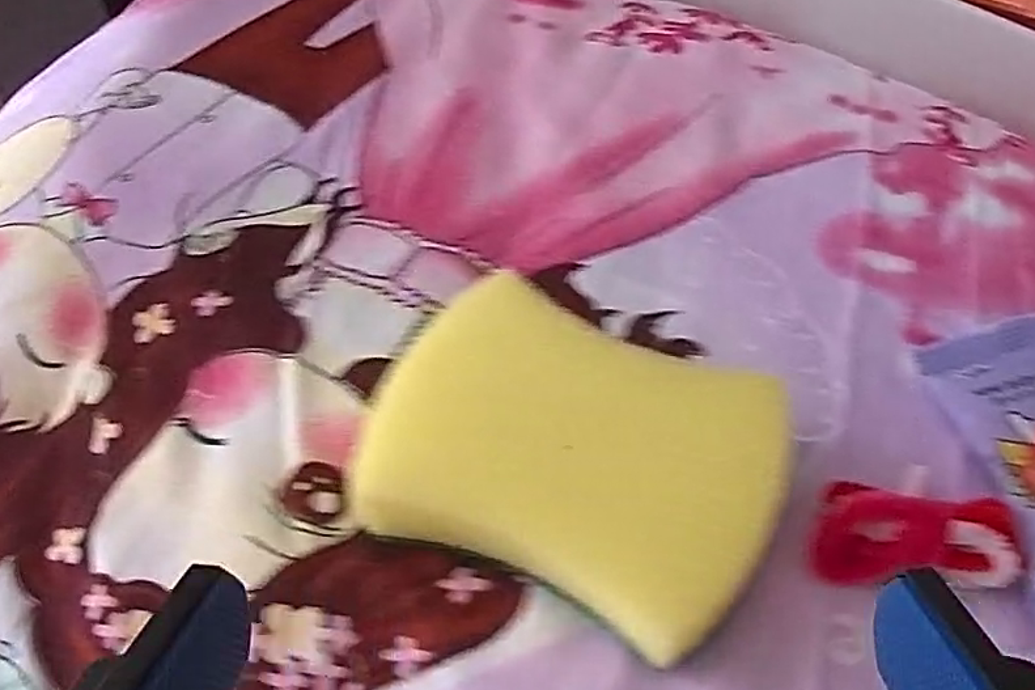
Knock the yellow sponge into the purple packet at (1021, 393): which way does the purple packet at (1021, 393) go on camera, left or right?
Right
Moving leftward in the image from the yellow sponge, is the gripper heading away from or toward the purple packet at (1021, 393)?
Away from
